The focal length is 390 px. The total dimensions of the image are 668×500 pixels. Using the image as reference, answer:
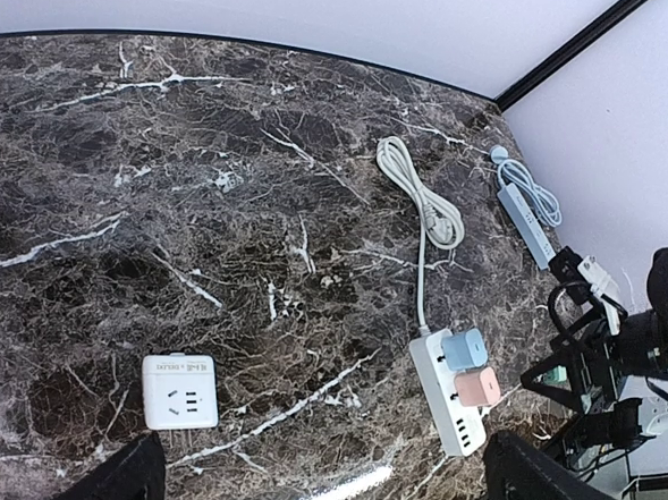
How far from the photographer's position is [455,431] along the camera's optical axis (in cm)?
40.7

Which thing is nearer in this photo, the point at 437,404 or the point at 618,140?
the point at 437,404

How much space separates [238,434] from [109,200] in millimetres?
260

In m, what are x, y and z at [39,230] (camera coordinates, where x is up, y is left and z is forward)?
(0.019, 0.278, 0.293)

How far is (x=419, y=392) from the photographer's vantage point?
1.434 feet

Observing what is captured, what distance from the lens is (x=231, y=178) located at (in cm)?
42.0

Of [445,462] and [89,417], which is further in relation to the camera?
[445,462]

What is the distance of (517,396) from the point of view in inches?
20.55

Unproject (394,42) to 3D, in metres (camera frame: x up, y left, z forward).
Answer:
(0.376, -0.111, 0.633)

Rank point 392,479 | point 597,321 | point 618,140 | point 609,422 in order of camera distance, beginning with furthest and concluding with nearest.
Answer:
point 618,140, point 609,422, point 392,479, point 597,321

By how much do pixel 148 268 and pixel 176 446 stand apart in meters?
0.167

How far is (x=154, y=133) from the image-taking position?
15.39 inches

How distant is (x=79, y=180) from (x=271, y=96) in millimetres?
275

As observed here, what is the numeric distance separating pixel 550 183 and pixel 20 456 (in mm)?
1056

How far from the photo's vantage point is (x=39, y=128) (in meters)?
0.321

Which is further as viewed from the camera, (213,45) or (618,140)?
(618,140)

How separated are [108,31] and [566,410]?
95.1 cm

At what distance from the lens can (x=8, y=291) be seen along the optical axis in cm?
26.1

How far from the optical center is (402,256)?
502 millimetres

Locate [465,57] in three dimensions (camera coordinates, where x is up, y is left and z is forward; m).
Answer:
(0.403, -0.278, 0.716)

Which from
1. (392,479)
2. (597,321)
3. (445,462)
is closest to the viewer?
(597,321)

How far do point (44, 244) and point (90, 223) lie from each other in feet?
0.165

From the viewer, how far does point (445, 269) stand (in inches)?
21.06
